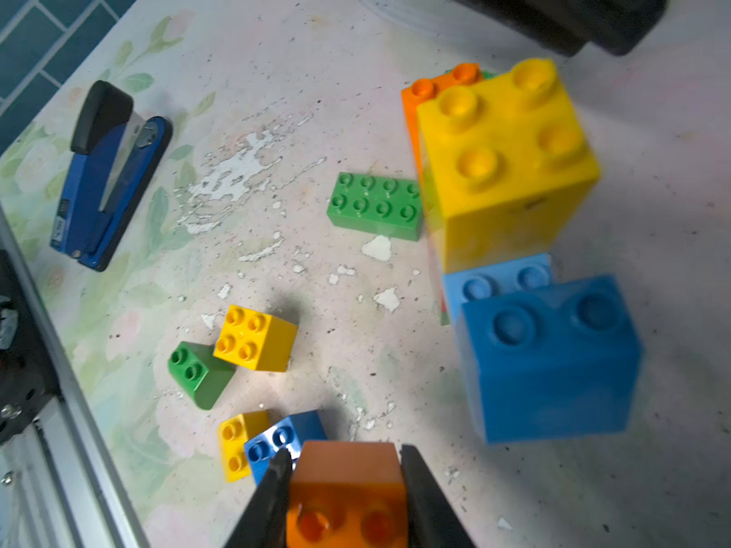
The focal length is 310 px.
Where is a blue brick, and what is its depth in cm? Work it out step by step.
Position in the image: (299, 429)
Edge pixels: (250, 466), (321, 422)
Size in the image = sqrt((321 - 250)^2 + (466 - 422)^2) = 84 px
Actual size: about 4.6 cm
Distance = focal length * actual size / size in the image = 310 * 4.6 / 84 = 17.0 cm
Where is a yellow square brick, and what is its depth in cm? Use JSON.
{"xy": [510, 162], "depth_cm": 6.7}
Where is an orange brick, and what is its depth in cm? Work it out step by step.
Position in the image: (348, 493)
Edge pixels: (289, 494), (406, 494)
Size in the image = 406 - 289 = 117 px
Actual size: about 2.8 cm
Distance = focal length * actual size / size in the image = 310 * 2.8 / 117 = 7.4 cm
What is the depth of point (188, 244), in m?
0.273
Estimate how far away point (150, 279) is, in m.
0.277
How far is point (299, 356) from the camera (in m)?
0.216
